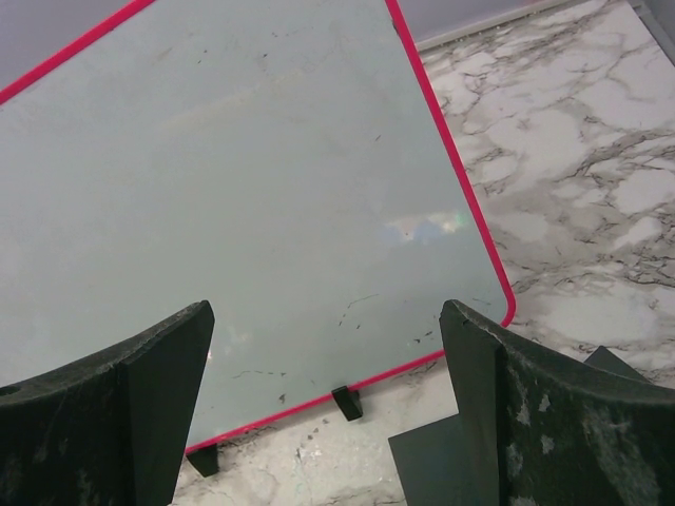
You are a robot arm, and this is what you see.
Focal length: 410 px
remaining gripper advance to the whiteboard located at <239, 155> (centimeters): 13.0
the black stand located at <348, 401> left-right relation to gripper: right
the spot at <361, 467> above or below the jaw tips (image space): below
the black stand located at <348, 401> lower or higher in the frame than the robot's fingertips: lower
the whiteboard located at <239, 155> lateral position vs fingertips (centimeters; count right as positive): -5.6
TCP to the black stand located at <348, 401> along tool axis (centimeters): 4.3
